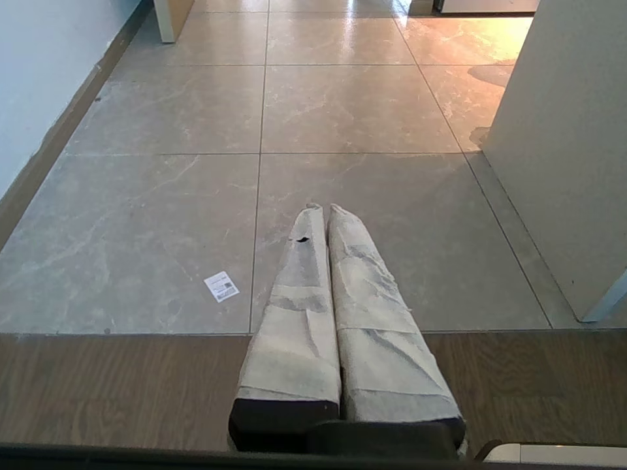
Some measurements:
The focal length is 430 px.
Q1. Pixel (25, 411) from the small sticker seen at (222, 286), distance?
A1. Somewhere around 426 mm.

